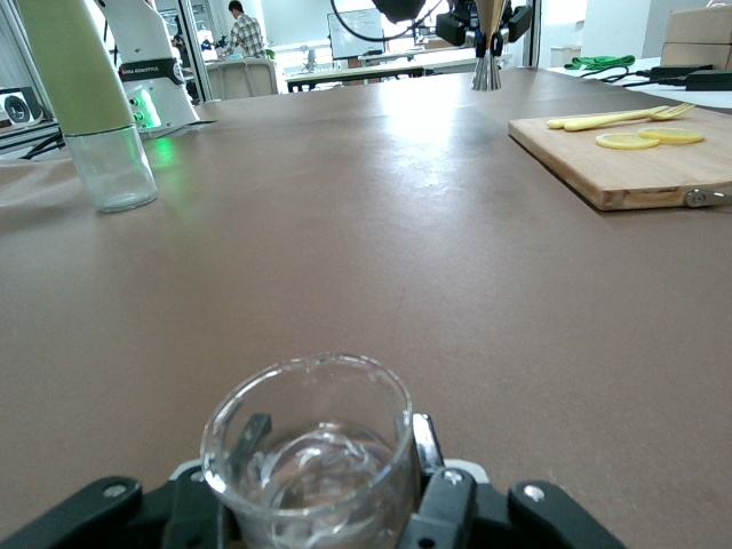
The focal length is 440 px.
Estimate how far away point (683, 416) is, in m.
0.160
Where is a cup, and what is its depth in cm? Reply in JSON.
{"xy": [309, 445], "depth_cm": 14.0}
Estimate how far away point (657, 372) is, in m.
0.181
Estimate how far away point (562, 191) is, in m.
0.388
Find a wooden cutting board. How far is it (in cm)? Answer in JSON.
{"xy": [649, 177], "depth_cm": 34.7}
